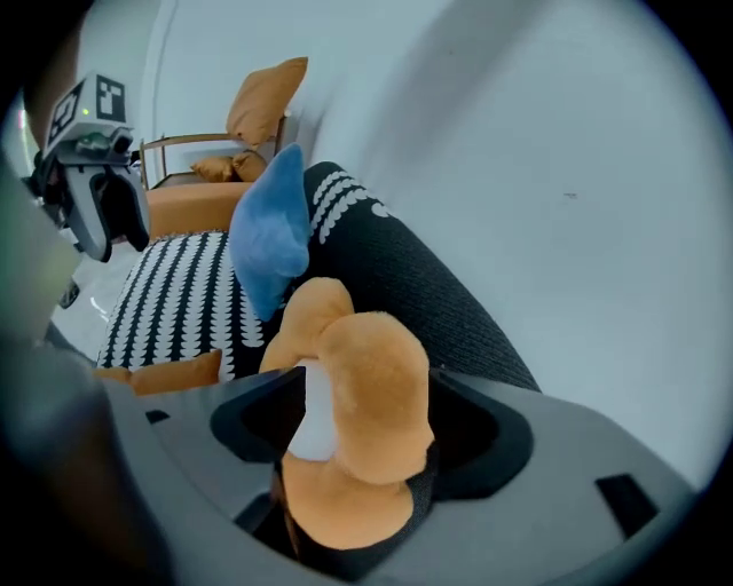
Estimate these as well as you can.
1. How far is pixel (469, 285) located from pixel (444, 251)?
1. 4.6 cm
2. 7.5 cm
1
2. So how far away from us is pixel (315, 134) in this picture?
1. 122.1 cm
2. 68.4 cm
2
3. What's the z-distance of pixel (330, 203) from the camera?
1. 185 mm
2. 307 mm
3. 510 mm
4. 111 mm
2
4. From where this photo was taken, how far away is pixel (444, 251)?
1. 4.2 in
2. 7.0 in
2
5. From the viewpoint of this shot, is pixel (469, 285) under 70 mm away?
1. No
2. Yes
1
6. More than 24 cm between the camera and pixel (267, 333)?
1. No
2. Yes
2
